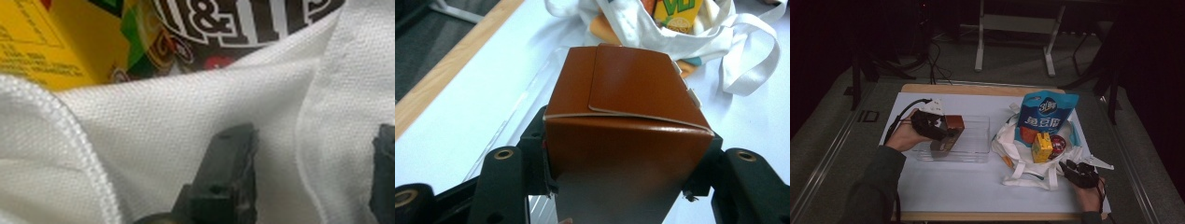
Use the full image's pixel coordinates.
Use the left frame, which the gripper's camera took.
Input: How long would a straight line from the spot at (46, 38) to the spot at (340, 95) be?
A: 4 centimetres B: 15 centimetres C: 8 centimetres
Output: C
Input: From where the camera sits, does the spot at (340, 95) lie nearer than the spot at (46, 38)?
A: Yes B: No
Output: A
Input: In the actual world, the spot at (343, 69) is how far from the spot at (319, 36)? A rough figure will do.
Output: 1 centimetre
